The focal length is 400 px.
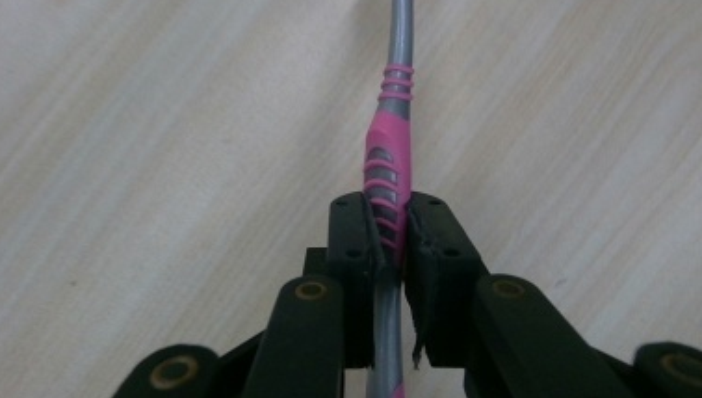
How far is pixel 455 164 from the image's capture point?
0.438 feet

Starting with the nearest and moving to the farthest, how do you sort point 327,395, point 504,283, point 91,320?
point 327,395 → point 504,283 → point 91,320

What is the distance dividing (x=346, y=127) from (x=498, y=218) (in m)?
0.059

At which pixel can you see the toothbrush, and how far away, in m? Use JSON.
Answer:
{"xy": [389, 164], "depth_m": 0.095}

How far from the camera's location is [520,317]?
6.2cm

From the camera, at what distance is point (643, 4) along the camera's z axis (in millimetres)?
134

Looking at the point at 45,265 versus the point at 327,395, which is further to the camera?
the point at 45,265

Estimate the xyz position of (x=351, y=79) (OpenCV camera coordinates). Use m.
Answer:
(0.000, -0.039, 0.132)

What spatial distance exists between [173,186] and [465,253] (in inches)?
3.82

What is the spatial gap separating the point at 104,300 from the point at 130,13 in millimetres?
93

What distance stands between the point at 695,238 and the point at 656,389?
115 mm

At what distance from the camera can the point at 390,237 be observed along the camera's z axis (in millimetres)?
94

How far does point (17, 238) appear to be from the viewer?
12.7 cm

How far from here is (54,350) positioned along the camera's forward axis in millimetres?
127

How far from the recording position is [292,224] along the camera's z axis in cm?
13.0

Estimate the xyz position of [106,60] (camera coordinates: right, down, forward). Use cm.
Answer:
(-7.9, -4.5, 12.9)

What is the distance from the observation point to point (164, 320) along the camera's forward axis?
0.128 metres

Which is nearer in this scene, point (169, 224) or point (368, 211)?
point (368, 211)
